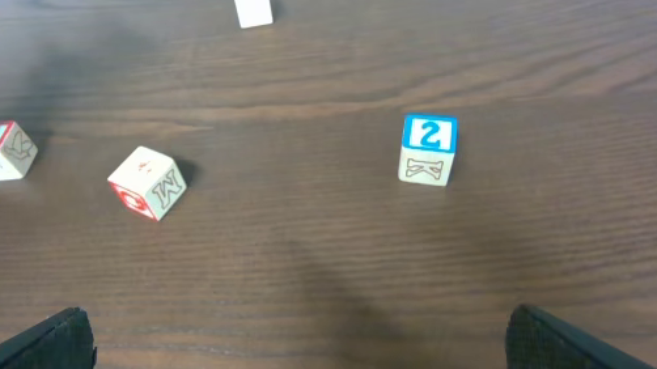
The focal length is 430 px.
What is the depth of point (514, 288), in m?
0.214
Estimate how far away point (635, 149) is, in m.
0.259
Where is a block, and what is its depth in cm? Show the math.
Pixel: (147, 179)
Endpoints: (128, 206), (172, 159)
Size in pixels = sqrt((172 - 128)^2 + (206 - 159)^2) = 64 px
True size: about 4.1 cm
Distance from the camera = focal length * true size / size in pixels = 430 * 4.1 / 64 = 27.5 cm
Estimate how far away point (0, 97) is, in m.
0.378
